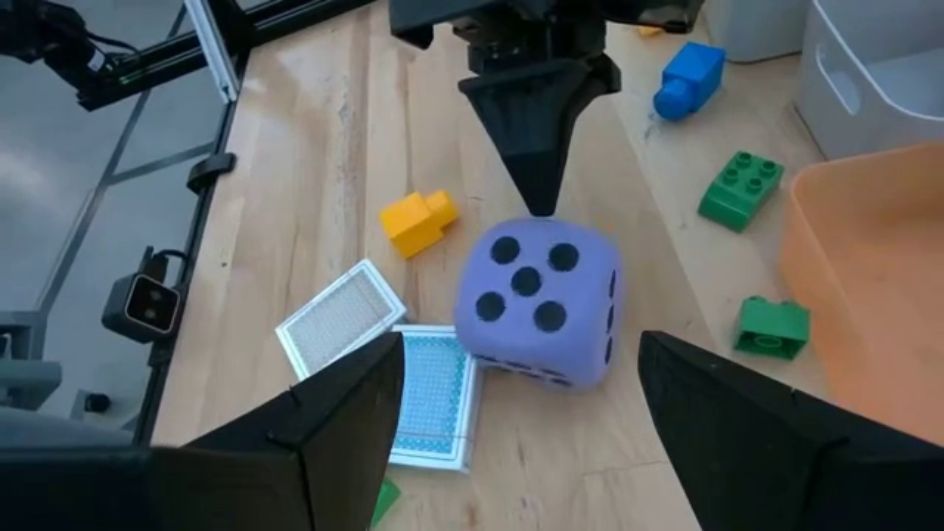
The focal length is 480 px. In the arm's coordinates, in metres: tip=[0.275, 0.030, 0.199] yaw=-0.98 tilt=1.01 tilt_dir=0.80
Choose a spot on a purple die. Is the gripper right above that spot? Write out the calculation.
Purple die: at (539, 304)
Going straight down, the gripper lands at: (605, 497)
Offset right in the picture ≈ -0.014 m
Offset up in the picture ≈ 0.078 m
Picture right, in the arm's axes = (cos(yaw), sin(yaw)) = (cos(-0.98), sin(-0.98)) = (0.557, -0.830)
Picture up, in the arm's axes = (-sin(yaw), cos(yaw)) = (0.830, 0.557)
Move = offset right × picture right + offset up × picture up = -0.014 × (0.557, -0.830) + 0.078 × (0.830, 0.557) = (0.057, 0.055) m
Goal = tip + move = (0.275, 0.030) + (0.057, 0.055) = (0.332, 0.085) m
Distance to move = √(0.057² + 0.055²) = 0.079 m
Lined up (within 0.02 m)? 0.079 ≥ 0.02, so no
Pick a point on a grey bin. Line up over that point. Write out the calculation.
Grey bin: at (870, 101)
Going straight down, the gripper lands at: (605, 497)
Offset right in the picture ≈ 0.175 m
Offset up in the picture ≈ 0.173 m
Picture right, in the arm's axes = (cos(yaw), sin(yaw)) = (cos(-0.98), sin(-0.98)) = (0.557, -0.830)
Picture up, in the arm's axes = (-sin(yaw), cos(yaw)) = (0.830, 0.557)
Move = offset right × picture right + offset up × picture up = 0.175 × (0.557, -0.830) + 0.173 × (0.830, 0.557) = (0.241, -0.049) m
Goal = tip + move = (0.275, 0.030) + (0.241, -0.049) = (0.516, -0.019) m
Distance to move = √(0.241² + (-0.049)²) = 0.246 m
Lined up before the move (within 0.02 m)? 0.246 ≥ 0.02, so no
